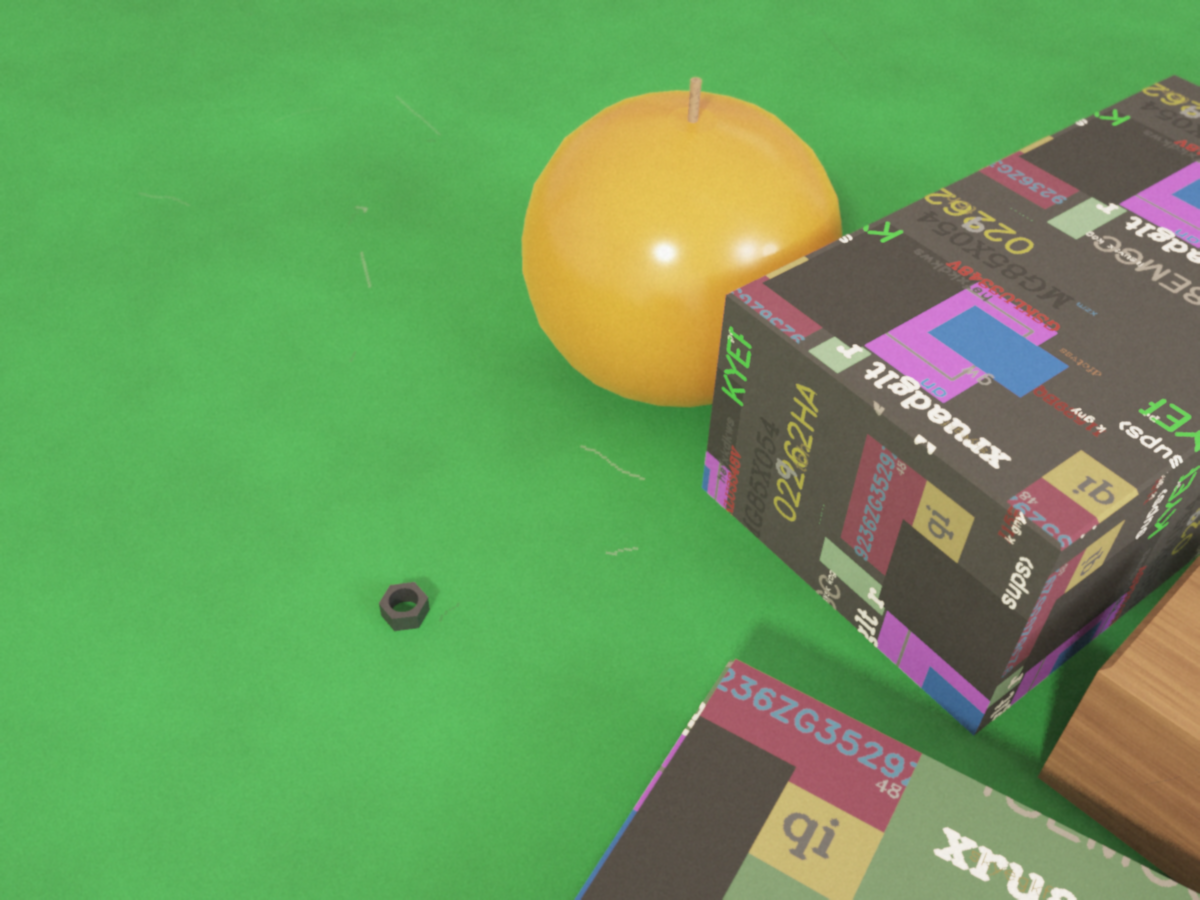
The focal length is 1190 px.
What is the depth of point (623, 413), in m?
0.32
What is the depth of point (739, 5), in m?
0.49
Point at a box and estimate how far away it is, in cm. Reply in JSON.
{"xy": [984, 405], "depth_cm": 23.1}
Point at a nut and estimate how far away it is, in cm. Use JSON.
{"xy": [401, 596], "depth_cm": 27.1}
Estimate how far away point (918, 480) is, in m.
0.23
